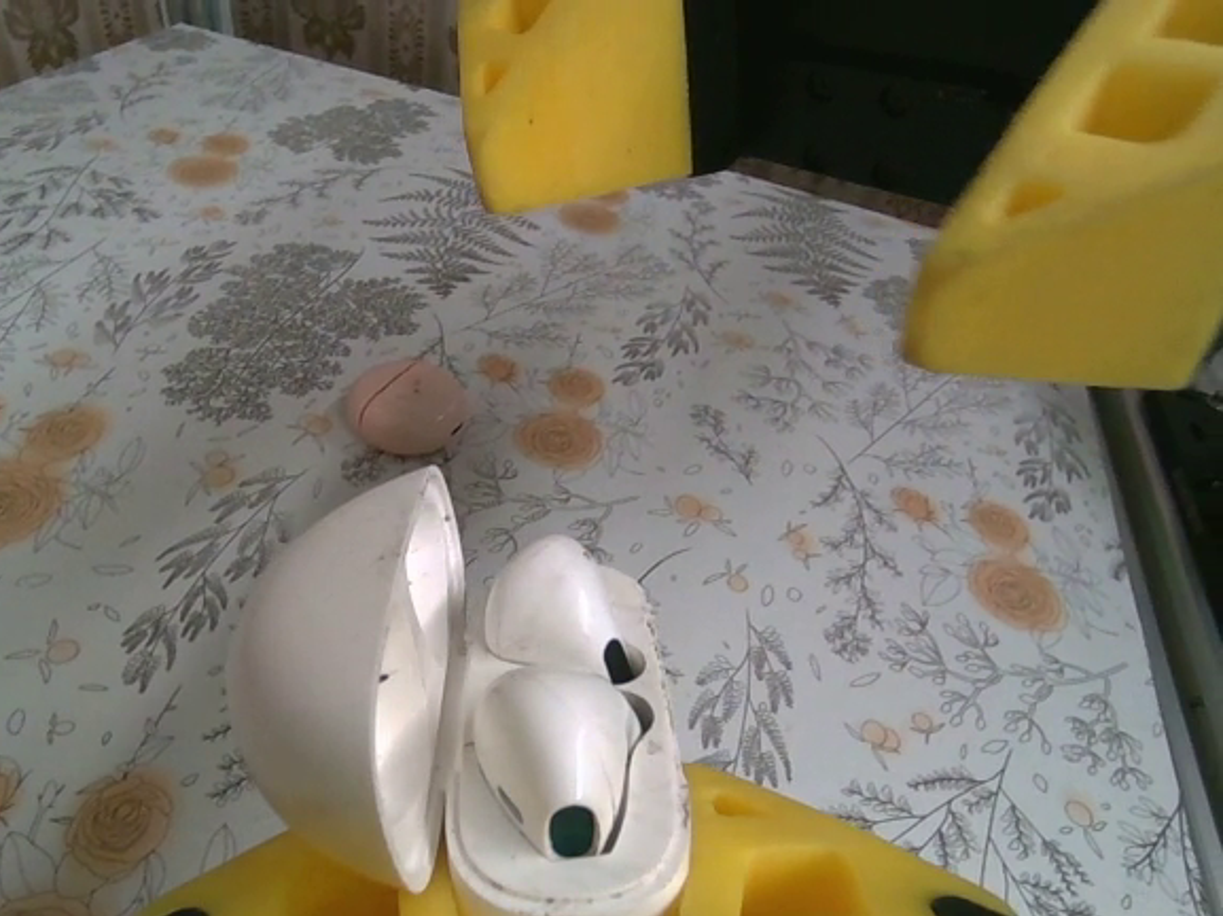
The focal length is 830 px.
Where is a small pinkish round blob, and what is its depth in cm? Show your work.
Pixel: (408, 403)
Endpoints: (346, 416), (464, 399)
Span in pixels = sqrt((464 - 346)^2 + (416 - 399)^2) = 119 px
Actual span ≈ 4.9 cm
Distance = focal length * actual span / span in pixels = 830 * 4.9 / 119 = 34.2 cm
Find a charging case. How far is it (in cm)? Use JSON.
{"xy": [566, 912], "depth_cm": 6.0}
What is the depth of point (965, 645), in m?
0.316
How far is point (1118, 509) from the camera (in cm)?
38.9
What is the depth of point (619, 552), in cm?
32.7
